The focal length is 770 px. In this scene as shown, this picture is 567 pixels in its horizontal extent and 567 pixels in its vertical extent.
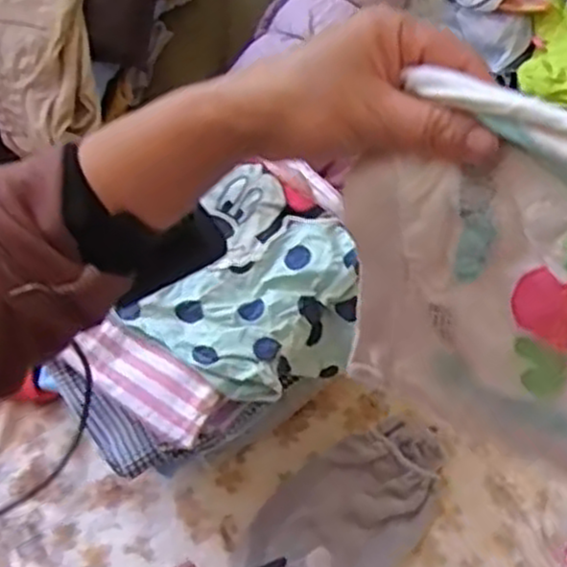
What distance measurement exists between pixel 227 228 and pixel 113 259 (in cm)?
40.0

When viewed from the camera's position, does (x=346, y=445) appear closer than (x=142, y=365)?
No

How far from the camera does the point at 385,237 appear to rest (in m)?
0.382

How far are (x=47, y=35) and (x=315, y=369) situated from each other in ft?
1.498

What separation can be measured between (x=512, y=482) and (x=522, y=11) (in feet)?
2.192

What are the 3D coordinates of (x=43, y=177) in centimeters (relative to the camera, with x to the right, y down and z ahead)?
(-11.0, -4.9, 35.1)

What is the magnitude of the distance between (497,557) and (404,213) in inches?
23.56

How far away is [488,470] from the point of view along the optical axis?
87.1 centimetres

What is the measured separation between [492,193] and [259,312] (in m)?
0.424

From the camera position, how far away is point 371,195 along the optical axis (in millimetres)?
369

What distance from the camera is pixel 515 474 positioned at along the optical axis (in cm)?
86.5

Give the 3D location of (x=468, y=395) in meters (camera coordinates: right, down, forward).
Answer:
(0.110, 0.066, 0.463)

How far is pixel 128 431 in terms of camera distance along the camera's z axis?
0.740 meters

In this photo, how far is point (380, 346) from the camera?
0.478 m

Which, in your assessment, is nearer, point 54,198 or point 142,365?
point 54,198

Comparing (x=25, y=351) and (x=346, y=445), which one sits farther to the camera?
(x=346, y=445)

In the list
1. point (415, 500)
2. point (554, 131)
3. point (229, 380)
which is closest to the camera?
point (554, 131)

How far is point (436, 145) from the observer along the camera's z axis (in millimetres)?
338

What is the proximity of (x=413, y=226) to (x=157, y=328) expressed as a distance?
1.395ft

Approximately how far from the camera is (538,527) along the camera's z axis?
0.842 meters

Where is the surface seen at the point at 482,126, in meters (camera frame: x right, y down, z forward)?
(0.088, -0.069, 0.330)

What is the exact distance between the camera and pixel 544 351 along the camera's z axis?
395mm

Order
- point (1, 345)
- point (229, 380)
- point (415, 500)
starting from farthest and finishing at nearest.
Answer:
point (415, 500), point (229, 380), point (1, 345)
